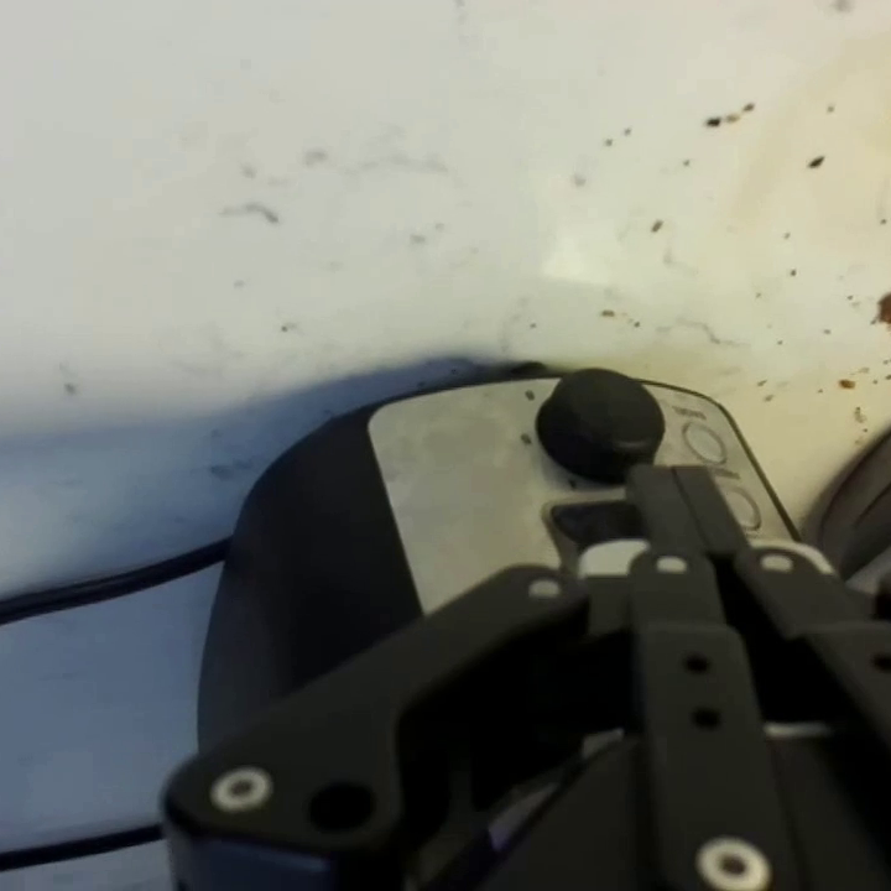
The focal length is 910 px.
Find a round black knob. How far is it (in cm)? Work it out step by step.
Pixel: (599, 418)
Edge pixels: (547, 398), (654, 452)
Size in pixels = √((654 - 547)² + (452 - 398)²) = 120 px
Physical size ≈ 2.8 cm
Distance = focal length × physical size / size in pixels = 910 × 2.8 / 120 = 21.2 cm
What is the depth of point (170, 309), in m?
0.198
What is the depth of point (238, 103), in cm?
16.9
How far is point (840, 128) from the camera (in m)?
0.215
